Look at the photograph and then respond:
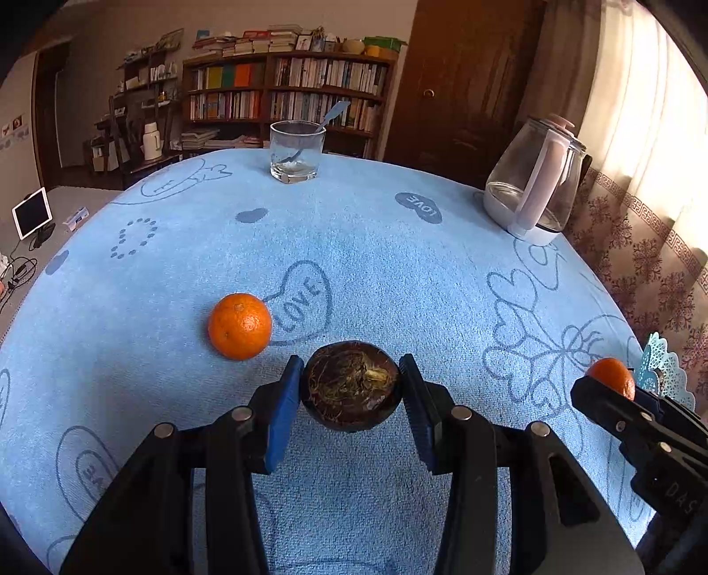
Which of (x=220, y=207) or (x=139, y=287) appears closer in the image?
(x=139, y=287)

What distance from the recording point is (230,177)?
0.32 m

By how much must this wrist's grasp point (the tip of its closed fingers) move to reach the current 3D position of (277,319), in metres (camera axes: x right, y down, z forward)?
(-0.051, -0.015, 0.052)

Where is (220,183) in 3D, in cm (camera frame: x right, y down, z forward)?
(-17.2, -14.1, 30.7)

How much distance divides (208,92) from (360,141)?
4.317 ft

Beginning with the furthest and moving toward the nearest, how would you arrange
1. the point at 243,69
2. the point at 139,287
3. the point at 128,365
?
the point at 243,69 → the point at 139,287 → the point at 128,365

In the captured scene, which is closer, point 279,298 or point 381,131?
point 279,298

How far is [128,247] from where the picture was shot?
193 mm

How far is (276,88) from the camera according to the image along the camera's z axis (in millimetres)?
1416

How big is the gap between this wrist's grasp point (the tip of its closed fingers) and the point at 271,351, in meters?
0.06

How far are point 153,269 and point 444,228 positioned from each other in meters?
0.31

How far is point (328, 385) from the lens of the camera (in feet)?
0.33

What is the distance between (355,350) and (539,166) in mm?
324

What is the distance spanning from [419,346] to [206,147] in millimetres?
2266

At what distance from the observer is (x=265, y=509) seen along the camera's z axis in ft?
0.32

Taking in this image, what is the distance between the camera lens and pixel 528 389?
0.553 feet

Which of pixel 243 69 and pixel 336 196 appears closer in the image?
pixel 336 196

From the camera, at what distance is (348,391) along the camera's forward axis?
0.326ft

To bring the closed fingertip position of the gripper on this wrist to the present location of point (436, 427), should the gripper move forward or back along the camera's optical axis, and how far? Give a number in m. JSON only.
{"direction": "back", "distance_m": 0.059}

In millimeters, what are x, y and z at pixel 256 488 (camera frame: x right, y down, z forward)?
(-48, 99, 105)

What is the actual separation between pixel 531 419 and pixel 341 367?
0.16m

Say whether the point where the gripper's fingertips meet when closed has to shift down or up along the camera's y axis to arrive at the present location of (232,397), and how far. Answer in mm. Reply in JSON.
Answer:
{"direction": "down", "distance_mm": 26}

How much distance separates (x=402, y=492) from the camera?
0.375 ft

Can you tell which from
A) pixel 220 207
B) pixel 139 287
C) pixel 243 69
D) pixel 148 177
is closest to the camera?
pixel 139 287

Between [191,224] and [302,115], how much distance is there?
5.747 ft

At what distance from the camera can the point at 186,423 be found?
0.12 m

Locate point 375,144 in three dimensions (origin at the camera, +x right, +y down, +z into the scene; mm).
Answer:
(164, -988, 1640)
